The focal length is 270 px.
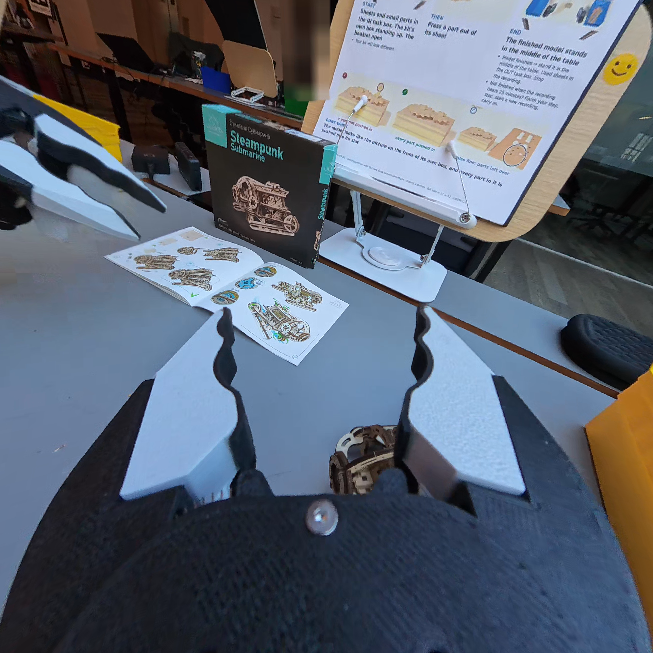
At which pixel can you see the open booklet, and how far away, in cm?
(229, 282), 37.3 cm

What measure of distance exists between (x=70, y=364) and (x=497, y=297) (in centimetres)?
60.4

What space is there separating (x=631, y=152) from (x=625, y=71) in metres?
3.889

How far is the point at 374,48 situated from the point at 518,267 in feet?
9.979

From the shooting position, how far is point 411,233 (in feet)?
4.080

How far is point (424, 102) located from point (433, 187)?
0.325 ft

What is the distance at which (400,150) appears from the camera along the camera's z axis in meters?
0.356

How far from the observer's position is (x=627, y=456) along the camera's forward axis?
24.5 cm

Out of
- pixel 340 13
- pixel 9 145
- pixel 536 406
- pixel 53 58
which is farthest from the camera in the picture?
pixel 53 58

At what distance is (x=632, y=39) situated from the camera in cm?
26.3

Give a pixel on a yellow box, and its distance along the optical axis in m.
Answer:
(629, 477), 0.235 m

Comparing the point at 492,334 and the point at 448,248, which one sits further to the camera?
the point at 448,248

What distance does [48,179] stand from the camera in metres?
0.198

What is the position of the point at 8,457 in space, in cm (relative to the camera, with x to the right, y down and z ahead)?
(-21.7, 9.0, 18.7)

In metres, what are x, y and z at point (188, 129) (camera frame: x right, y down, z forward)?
(-1.027, -1.465, 2.036)

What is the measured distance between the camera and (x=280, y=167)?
363 mm

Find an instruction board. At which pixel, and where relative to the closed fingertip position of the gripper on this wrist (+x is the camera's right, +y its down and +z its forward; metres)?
(459,106), offset (0.158, -0.246, 0.169)

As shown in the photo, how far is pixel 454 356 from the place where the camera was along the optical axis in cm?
9.5

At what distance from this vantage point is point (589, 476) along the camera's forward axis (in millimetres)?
267

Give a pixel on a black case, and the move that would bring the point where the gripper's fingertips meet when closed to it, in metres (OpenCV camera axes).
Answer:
(607,346), offset (0.390, 0.041, 0.225)

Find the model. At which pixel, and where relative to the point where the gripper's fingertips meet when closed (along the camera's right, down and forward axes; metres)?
(364, 459), offset (0.023, 0.087, -0.001)

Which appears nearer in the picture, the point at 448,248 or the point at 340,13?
the point at 340,13

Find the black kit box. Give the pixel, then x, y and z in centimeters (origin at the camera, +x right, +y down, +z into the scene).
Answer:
(268, 183), at (-8.1, -20.0, 38.4)
